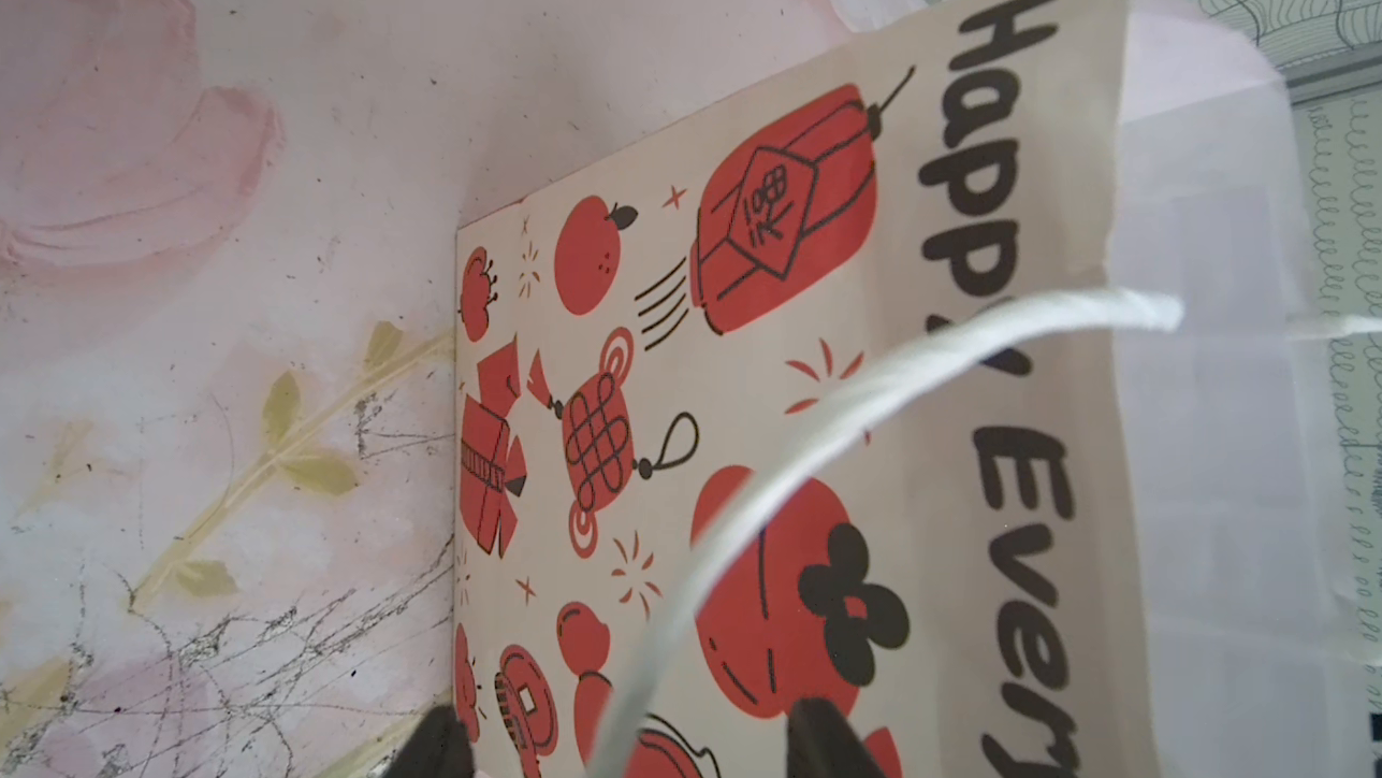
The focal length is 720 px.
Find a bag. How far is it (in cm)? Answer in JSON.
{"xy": [947, 579], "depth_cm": 13.2}
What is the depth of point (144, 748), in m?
0.237
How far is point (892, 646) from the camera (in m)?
0.143
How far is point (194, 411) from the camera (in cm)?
25.5
